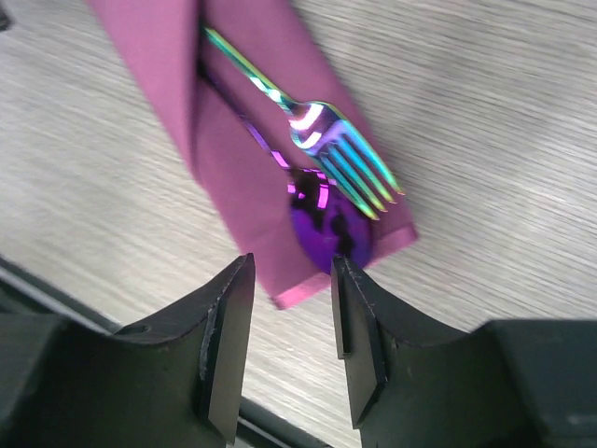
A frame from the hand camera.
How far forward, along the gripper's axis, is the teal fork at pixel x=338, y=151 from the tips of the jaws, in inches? approx. 1.9 inches
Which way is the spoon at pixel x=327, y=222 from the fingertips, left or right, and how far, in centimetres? right by 1.6 centimetres
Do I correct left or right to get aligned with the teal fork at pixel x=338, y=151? right
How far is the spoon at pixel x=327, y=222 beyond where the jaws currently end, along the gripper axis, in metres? approx. 0.027 metres
